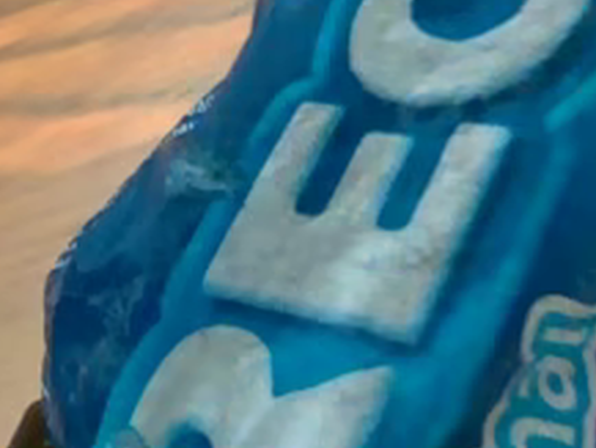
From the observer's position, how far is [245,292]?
2.51 inches

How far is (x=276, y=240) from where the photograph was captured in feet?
0.210

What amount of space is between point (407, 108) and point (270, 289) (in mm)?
16

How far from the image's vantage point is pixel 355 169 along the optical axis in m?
0.064

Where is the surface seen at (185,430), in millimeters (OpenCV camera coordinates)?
(-8, 14, 62)

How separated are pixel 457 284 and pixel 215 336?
0.017m

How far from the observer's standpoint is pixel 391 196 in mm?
63

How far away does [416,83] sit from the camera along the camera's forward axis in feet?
0.216

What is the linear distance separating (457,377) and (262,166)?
2.0 centimetres

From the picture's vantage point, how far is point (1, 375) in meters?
0.257

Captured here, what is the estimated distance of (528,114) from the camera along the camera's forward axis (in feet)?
0.210

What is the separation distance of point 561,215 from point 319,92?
18 millimetres

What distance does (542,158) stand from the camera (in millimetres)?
63

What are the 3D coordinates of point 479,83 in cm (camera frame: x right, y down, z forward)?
(1.2, -1.0, 6.5)

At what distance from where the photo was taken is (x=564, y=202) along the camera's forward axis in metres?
0.063

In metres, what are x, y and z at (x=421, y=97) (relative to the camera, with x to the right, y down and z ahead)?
(0.009, -0.009, 0.065)
